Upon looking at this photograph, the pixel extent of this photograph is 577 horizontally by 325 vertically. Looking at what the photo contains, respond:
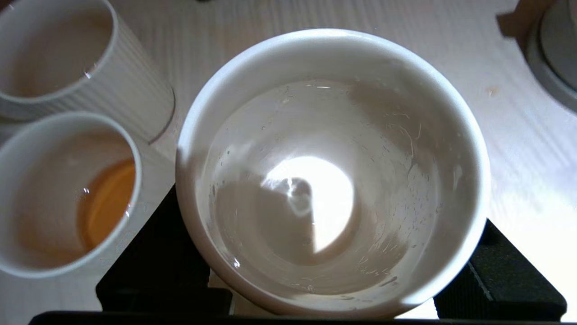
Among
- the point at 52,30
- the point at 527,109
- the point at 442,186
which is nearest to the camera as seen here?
the point at 442,186

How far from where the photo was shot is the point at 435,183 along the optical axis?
0.313 feet

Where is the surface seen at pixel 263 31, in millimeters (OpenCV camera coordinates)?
(-29, -156, 338)

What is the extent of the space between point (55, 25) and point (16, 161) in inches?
4.58

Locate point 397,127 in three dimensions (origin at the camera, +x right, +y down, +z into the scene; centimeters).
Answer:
(4.0, -1.4, 10.7)

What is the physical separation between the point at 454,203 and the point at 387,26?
0.31 metres

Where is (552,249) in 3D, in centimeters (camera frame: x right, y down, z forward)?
(21.7, 6.7, 23.9)

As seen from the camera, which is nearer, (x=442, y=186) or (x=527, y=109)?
(x=442, y=186)

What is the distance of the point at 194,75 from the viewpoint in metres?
0.32

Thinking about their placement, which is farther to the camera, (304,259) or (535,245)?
(535,245)

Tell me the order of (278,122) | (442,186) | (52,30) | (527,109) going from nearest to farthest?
(442,186), (278,122), (52,30), (527,109)

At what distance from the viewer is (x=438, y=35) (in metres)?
0.33

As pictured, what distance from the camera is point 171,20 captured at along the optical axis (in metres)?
0.35

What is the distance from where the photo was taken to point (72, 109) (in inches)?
8.20

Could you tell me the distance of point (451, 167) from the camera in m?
0.09

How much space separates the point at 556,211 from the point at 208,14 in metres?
0.41

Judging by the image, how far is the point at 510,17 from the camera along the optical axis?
0.33 metres

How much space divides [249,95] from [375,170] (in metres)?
0.06

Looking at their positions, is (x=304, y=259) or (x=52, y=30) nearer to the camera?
(x=304, y=259)

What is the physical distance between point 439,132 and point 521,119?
0.26 meters

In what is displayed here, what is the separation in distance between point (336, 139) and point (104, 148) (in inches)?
7.10

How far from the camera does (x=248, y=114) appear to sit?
10.6 centimetres

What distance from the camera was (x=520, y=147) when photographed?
0.27 m
